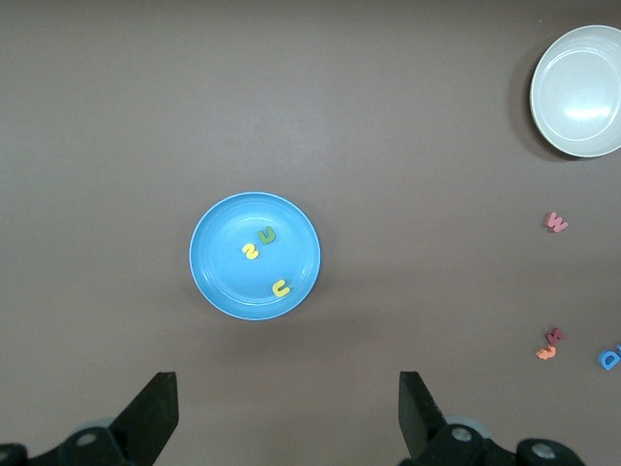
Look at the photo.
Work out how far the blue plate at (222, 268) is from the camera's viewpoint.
Approximately 58.6 cm.
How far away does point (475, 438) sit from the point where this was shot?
It's about 10.2 cm away.
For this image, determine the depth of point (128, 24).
54.5 cm from the camera.
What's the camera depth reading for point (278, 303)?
I'd estimate 59.0 cm.
